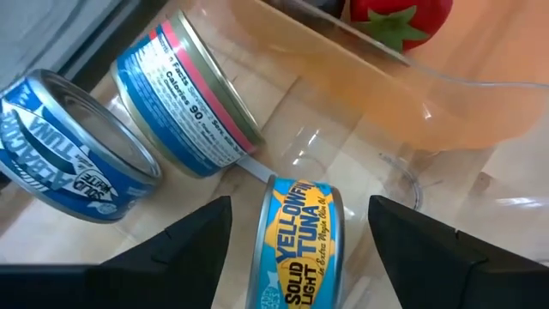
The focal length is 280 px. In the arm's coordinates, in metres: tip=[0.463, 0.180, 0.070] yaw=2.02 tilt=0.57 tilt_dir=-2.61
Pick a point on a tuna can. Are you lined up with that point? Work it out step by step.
Tuna can: pixel (298, 254)
Where the gripper would land: (302, 205)
Gap right in the picture ≈ -0.002 m
Gap up in the picture ≈ -0.019 m
Picture right, in the arm's axes = (cos(yaw), sin(yaw)) = (cos(2.02), sin(2.02)) = (-0.434, 0.901)
Picture up, in the arm's axes = (-sin(yaw), cos(yaw)) = (-0.901, -0.434)
Move = gap right * picture right + gap up * picture up = -0.002 * (-0.434, 0.901) + (-0.019) * (-0.901, -0.434) = (0.018, 0.006) m
Target = tip + move = (0.463, 0.180) + (0.018, 0.006) = (0.481, 0.186) m
Length of the move = sqrt(0.018^2 + 0.006^2) = 0.019 m
Lined up (within 0.02 m)? 0.019 < 0.02, so yes
